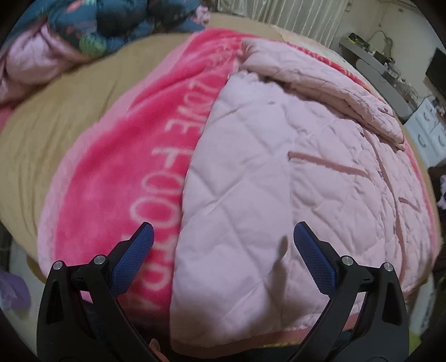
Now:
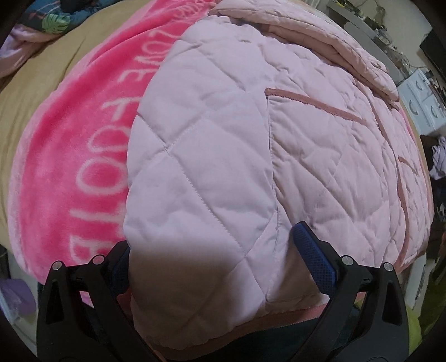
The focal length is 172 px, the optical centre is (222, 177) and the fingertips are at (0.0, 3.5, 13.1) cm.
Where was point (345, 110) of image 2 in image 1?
[350, 165]
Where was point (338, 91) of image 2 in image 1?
[347, 147]
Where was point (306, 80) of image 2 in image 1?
[320, 141]
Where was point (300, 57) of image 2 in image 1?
[316, 116]
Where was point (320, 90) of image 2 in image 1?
[330, 150]
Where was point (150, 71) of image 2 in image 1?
[193, 125]
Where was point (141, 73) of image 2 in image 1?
[185, 125]
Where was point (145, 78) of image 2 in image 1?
[190, 132]
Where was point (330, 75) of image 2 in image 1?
[341, 132]
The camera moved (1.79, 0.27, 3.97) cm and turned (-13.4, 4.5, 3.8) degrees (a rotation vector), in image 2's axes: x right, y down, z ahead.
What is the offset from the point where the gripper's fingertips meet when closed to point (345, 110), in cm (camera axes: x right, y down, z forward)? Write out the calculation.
Match in image 1: (350, 165)
Lens distortion: too large to triangulate
Depth by eye ≈ 14.1 cm
Right of the camera ≈ 13.4 cm
Down from the camera ≈ -7.3 cm
From the fingertips = (right, down, depth) − fingertips = (13.4, -7.3, 14.1) − (0.0, 3.5, 13.1) = (13.4, -10.8, 1.0) cm
Would the fingertips close on that exact spot? no
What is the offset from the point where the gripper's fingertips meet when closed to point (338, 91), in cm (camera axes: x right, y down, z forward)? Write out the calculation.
Match in image 1: (347, 147)
Lens distortion: too large to triangulate
Depth by eye ≈ 15.9 cm
Right of the camera ≈ 14.6 cm
Down from the camera ≈ -10.8 cm
From the fingertips = (right, down, depth) − fingertips = (14.6, -10.8, 15.9) − (0.0, 3.5, 13.1) = (14.6, -14.3, 2.8) cm
Would the fingertips close on that exact spot? no
